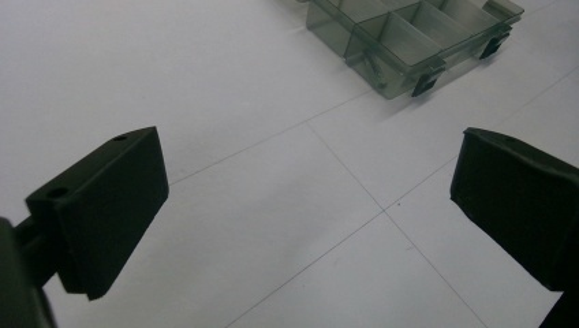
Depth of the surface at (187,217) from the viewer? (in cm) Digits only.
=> 18.6
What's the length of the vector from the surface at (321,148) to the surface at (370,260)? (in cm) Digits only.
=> 8.9
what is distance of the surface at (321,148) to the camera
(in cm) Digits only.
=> 23.1
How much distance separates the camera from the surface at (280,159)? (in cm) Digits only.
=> 22.0
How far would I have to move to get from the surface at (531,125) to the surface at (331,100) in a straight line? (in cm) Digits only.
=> 19.7
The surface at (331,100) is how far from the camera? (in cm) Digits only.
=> 26.1
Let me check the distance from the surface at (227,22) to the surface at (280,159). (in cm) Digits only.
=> 17.1
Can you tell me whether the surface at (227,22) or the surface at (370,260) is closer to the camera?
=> surface at (370,260)
